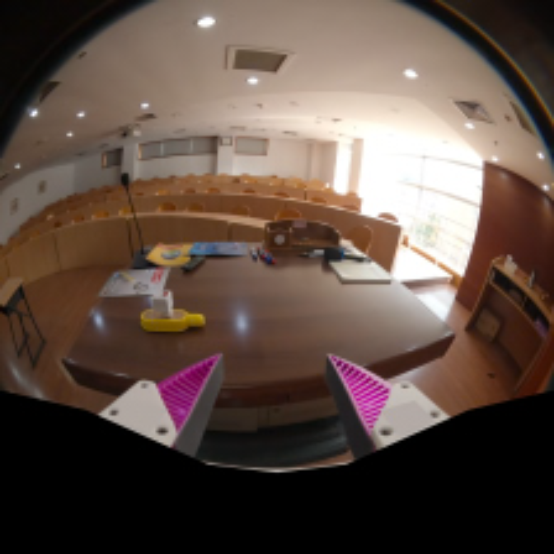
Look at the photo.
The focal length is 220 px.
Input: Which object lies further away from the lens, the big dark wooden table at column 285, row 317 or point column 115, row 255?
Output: Point column 115, row 255
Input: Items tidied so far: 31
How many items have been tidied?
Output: 31 items
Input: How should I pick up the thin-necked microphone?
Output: Gently, by its base.
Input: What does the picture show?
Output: A two-jawed gripper faces a dark wooden table holding papers, a yellow object and other small items, in a lecture hall with curved rows of seats and a bright window.
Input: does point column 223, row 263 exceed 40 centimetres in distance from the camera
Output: Yes
